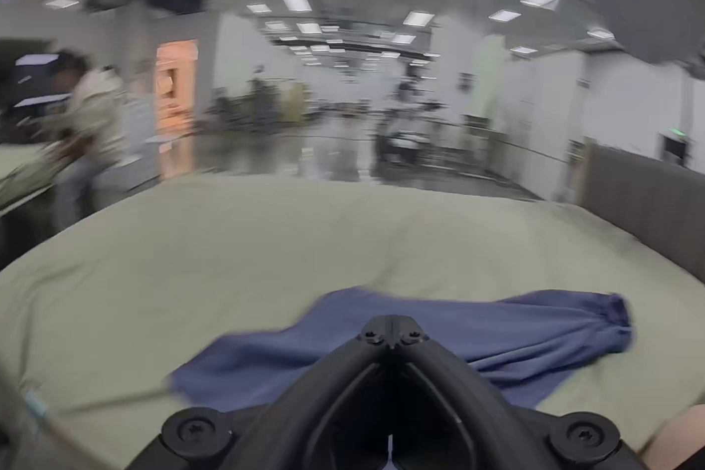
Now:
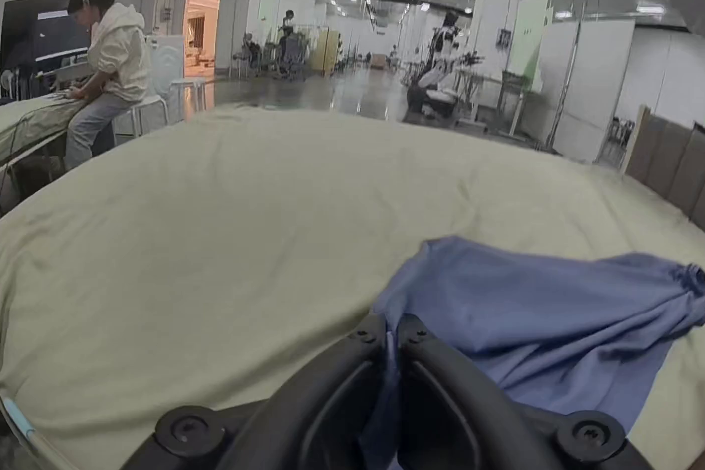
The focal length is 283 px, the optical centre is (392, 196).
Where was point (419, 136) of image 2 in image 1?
[364, 193]
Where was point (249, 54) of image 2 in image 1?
[222, 108]
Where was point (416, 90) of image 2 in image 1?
[382, 139]
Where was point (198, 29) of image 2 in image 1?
[174, 79]
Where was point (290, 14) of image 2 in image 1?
[260, 68]
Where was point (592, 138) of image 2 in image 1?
[551, 170]
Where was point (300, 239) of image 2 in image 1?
[242, 294]
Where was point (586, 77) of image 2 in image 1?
[542, 111]
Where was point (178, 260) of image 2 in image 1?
[155, 309]
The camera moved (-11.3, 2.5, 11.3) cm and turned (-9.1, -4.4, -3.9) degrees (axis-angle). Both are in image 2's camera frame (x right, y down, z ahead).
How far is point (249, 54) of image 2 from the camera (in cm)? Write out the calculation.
In image 1: (222, 108)
Lens distortion: too large to triangulate
Depth by eye ≈ 532.6 cm
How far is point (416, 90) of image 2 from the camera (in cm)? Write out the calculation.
In image 1: (382, 139)
Lens distortion: small
Without the rotation = (382, 139) rotated by (9.1, 4.4, 3.9) degrees = (409, 90)
Shift in x = 409 - 416 = -7 px, too small to triangulate
Depth by eye ≈ 391.3 cm
